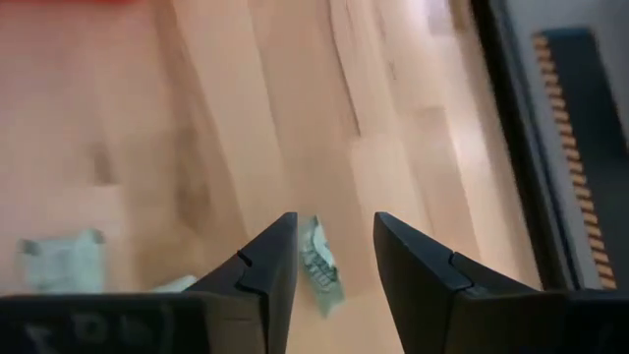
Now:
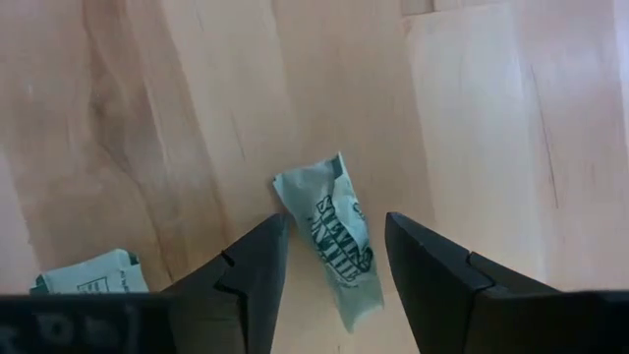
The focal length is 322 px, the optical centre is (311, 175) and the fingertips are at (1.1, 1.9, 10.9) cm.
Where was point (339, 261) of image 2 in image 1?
[319, 275]
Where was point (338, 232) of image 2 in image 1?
[317, 259]
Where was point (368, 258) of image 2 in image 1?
[334, 273]
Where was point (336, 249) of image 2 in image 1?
[316, 268]
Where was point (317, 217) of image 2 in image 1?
[305, 250]
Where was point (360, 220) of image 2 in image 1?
[329, 252]
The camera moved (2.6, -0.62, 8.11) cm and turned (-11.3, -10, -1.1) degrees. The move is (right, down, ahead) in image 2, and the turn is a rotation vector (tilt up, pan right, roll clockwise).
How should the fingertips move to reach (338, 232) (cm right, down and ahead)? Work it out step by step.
Same point in image 1: (317, 259)
Lens distortion: small
Corrected for the turn = (317, 259) rotated by (11.3, 10, 1.1) degrees = (372, 195)
Shift in y = 195 - 232 = -37 px
Pixels from centre = 195 - 175 = 20 px
Depth = (focal length * move down - pixels from centre * move ahead) / shift = (322 * (-0.62) - 20 * 8.11) / (-37) = (-199.64 - 162.2) / (-37) = -361.84 / (-37) = 9.8 cm
Right of the camera = (x - centre x) * depth / focal length = (338 - 311) * 9.8 / 322 = 0.8 cm
Down from the camera = (y - centre y) * depth / focal length = (232 - 175) * 9.8 / 322 = 1.7 cm
From the fingertips = (right, down, depth) - fingertips = (0.8, 1.7, 9.8) - (1.1, 1.9, 10.9) = (-0.3, -0.2, -1.1) cm
Would the fingertips close on that exact spot? yes
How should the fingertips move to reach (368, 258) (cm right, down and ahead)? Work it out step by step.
Same point in image 1: (334, 273)
Lens distortion: small
Corrected for the turn = (334, 273) rotated by (11.3, 10, 1.1) degrees = (389, 209)
Shift in y = 209 - 258 = -49 px
Pixels from centre = 209 - 175 = 34 px
Depth = (focal length * move down - pixels from centre * move ahead) / shift = (322 * (-0.62) - 34 * 8.11) / (-49) = (-199.64 - 275.74) / (-49) = -475.38 / (-49) = 9.7 cm
Right of the camera = (x - centre x) * depth / focal length = (368 - 311) * 9.7 / 322 = 1.7 cm
Down from the camera = (y - centre y) * depth / focal length = (258 - 175) * 9.7 / 322 = 2.5 cm
From the fingertips = (right, down, depth) - fingertips = (1.7, 2.5, 9.7) - (1.1, 1.9, 10.9) = (0.6, 0.6, -1.2) cm
Would the fingertips close on that exact spot? yes
